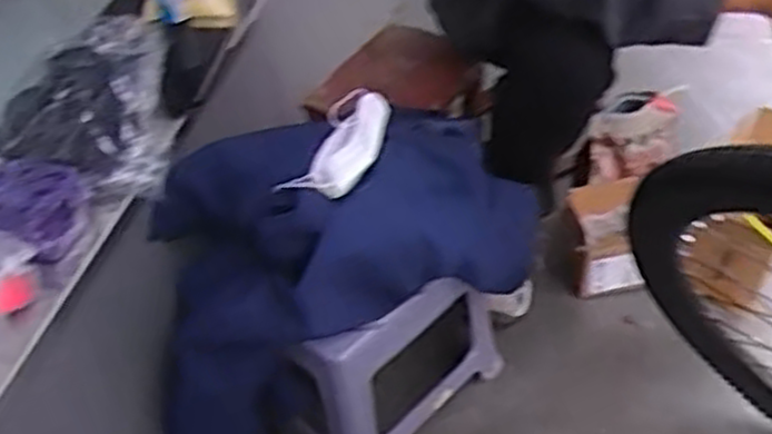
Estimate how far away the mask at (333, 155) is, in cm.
101.3
